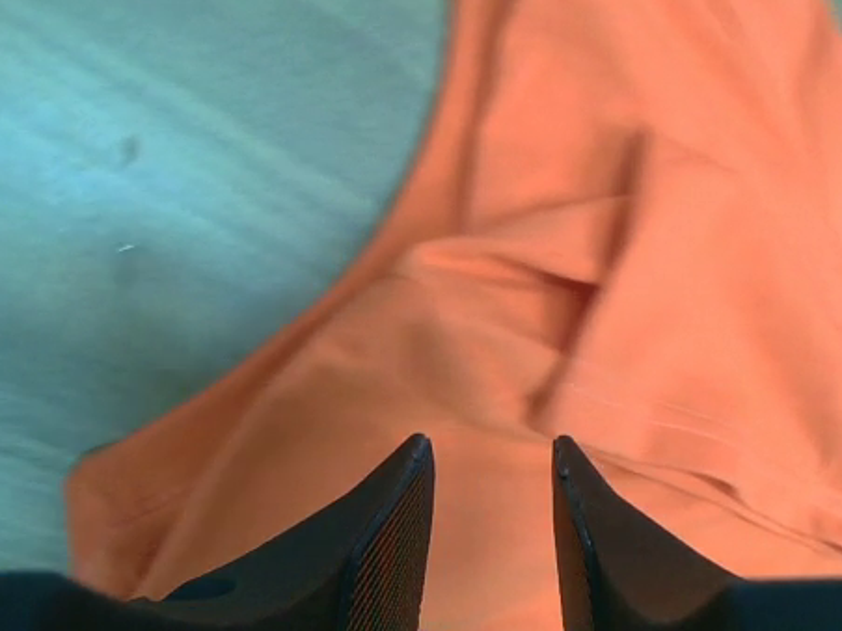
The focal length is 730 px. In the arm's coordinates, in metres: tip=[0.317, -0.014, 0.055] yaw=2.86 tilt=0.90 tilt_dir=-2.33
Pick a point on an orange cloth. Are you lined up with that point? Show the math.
Orange cloth: pixel (673, 242)
Going straight down, the gripper lands at: (436, 432)
Gap right in the image ≈ 0.062 m
Gap up in the image ≈ 0.045 m
Image right, in the arm's axes = (cos(yaw), sin(yaw)) = (cos(2.86), sin(2.86)) = (-0.961, 0.278)
Image up, in the arm's axes = (-sin(yaw), cos(yaw)) = (-0.278, -0.961)
Move = gap right × image right + gap up × image up = 0.062 × (-0.961, 0.278) + 0.045 × (-0.278, -0.961) = (-0.072, -0.026) m
Target = tip + move = (0.317, -0.014) + (-0.072, -0.026) = (0.245, -0.040) m
Length of the move = √((-0.072)² + (-0.026)²) = 0.077 m
Lined up (within 0.02 m)? 0.077 ≥ 0.02, so no
